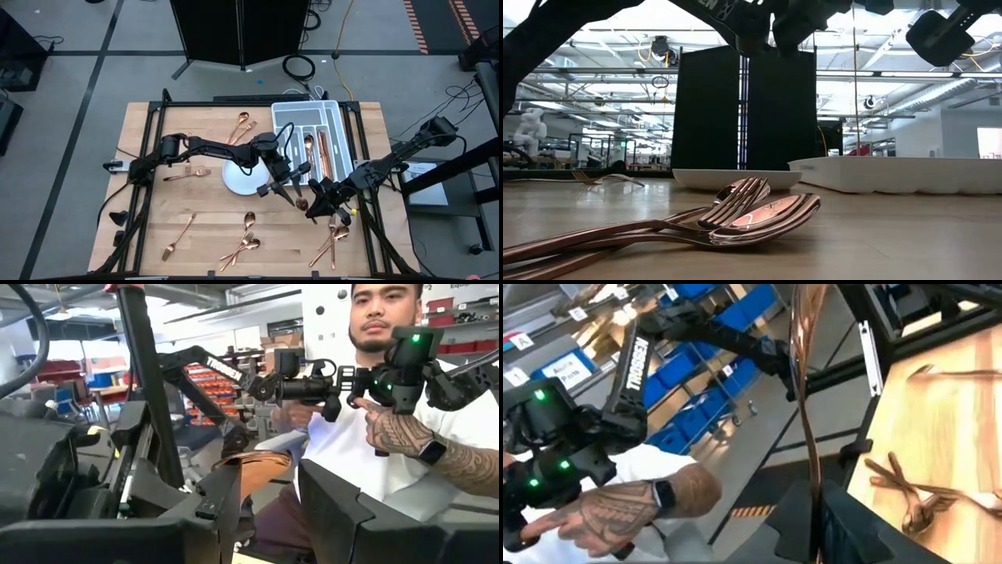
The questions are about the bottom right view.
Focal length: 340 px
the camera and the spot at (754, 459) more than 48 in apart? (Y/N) Y
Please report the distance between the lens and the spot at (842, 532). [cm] From where the picture was taken, the spot at (842, 532) is about 7.1 cm away.
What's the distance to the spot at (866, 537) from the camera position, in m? The distance from the camera to the spot at (866, 537) is 0.065 m.
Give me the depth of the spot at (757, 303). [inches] In camera coordinates, the spot at (757, 303) has a depth of 172.3 in.
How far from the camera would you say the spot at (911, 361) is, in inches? The range from the camera to the spot at (911, 361) is 25.0 in.
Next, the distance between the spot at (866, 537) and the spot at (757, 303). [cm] The spot at (757, 303) lies at a distance from the spot at (866, 537) of about 459.1 cm.
